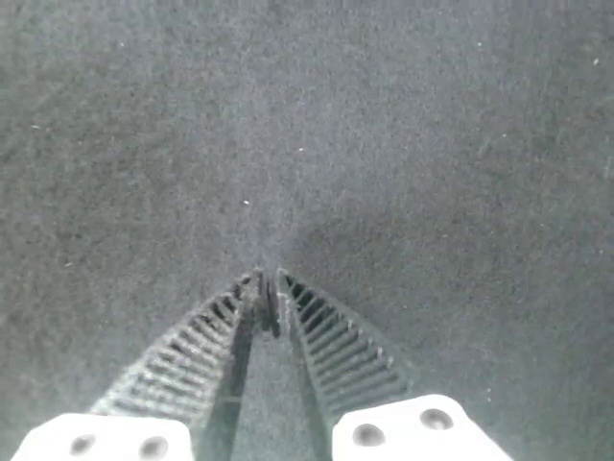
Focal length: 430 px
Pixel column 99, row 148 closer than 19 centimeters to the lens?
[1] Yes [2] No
[1] Yes
